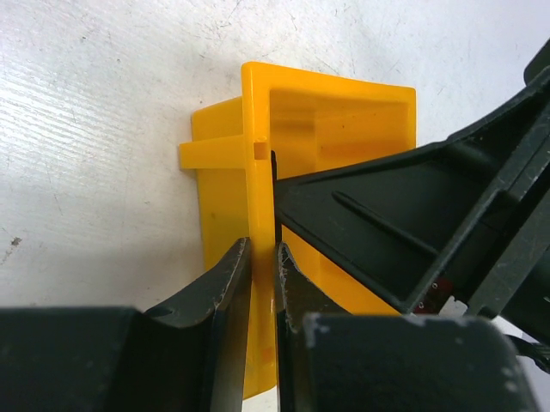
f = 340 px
Would point (348, 33) be farther from the viewpoint than point (236, 194)?
yes

Would point (388, 256) be farther from the viewpoint than point (383, 393)?
yes

Would point (144, 99) be farther from the viewpoint than point (183, 311)?
yes

